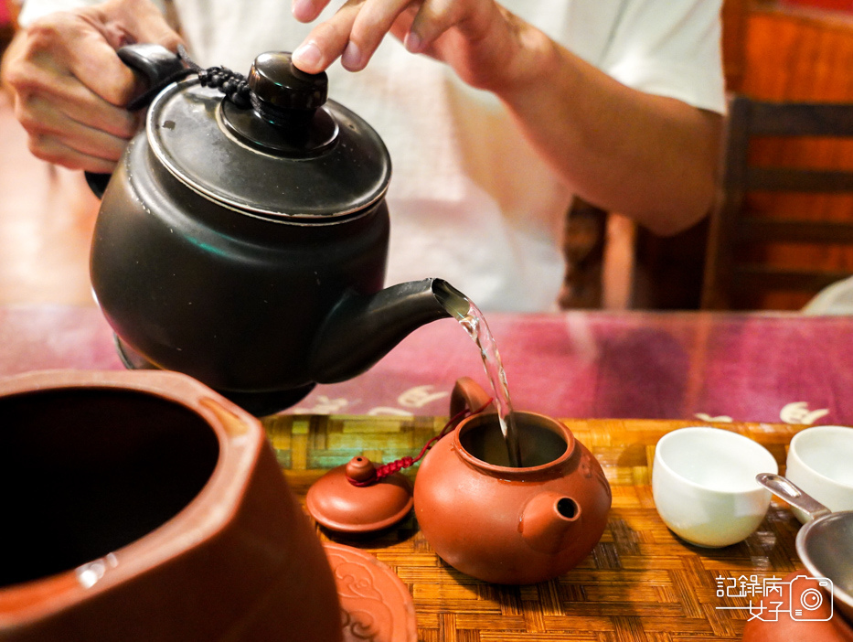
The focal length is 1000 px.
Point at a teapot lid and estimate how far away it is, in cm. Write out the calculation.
Pixel: (271, 145)
Opposite edges: (148, 118), (389, 173)
Size in the image = sqrt((389 - 148)^2 + (173 - 118)^2) = 247 px
True size ≈ 11.2 cm
Depth = focal length * true size / size in the image = 1000 * 11.2 / 247 = 45.3 cm
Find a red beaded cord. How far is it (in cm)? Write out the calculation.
Pixel: (412, 461)
Opposite edges: (354, 485), (491, 401)
Size in the image = sqrt((491 - 354)^2 + (485 - 401)^2) = 161 px
True size ≈ 8.0 cm
Depth = focal length * true size / size in the image = 1000 * 8.0 / 161 = 49.7 cm
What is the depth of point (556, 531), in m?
0.41
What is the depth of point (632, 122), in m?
0.73
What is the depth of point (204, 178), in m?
0.44
